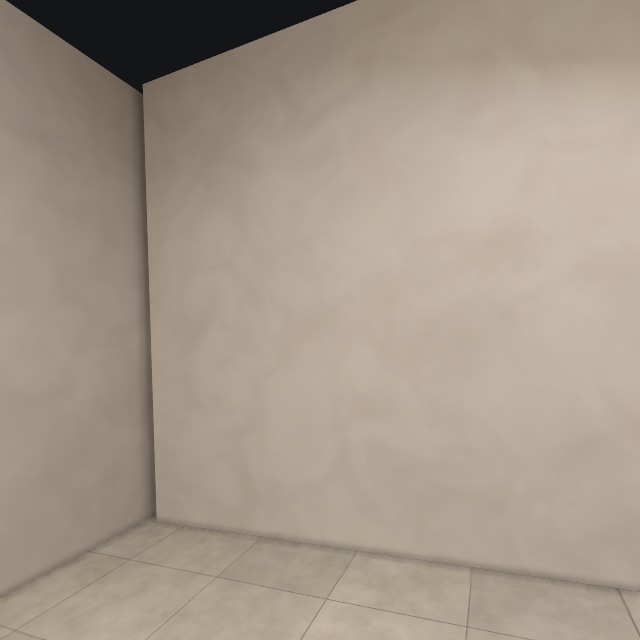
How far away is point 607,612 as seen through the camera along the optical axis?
1.389 m

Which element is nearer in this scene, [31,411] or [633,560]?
[633,560]

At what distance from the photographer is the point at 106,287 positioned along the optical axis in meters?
2.256

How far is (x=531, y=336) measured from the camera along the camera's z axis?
164.9 cm

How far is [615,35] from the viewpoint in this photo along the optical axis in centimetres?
157.3

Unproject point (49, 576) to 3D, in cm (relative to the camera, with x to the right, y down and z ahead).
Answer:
(-119.8, 113.6, 182.5)

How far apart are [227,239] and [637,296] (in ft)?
6.072

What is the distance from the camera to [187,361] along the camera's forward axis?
2.311 m

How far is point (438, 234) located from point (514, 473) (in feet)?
3.397

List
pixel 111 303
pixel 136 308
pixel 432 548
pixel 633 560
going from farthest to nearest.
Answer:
pixel 136 308 → pixel 111 303 → pixel 432 548 → pixel 633 560

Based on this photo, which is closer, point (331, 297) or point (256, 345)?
point (331, 297)

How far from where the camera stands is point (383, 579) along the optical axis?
65.20 inches

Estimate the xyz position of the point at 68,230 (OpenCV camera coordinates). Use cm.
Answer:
(-126.6, -45.1, 207.5)

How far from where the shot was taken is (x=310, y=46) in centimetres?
207.8

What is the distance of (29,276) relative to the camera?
1.882m

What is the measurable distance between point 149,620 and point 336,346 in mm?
1276

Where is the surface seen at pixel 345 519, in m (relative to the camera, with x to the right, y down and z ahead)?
(0.119, 0.931, 1.923)

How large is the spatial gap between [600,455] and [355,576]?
3.498ft

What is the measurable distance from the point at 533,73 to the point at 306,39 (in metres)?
1.105

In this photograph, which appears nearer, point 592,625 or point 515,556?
point 592,625

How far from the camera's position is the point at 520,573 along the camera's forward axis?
1636 millimetres

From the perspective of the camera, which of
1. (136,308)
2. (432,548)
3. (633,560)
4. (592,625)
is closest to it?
(592,625)

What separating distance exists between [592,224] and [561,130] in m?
0.398
